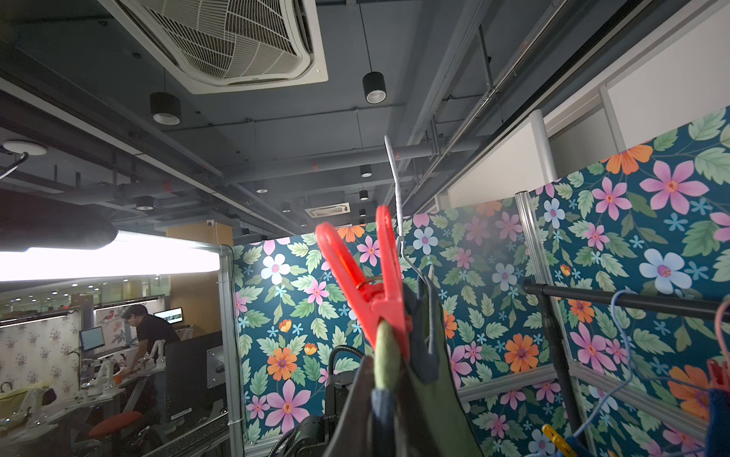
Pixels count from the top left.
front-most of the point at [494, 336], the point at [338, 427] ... point at [338, 427]
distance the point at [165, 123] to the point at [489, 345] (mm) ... 2310
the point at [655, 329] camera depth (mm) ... 565
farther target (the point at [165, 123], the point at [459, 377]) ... point at [165, 123]
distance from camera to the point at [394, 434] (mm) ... 62
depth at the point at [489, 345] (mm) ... 833
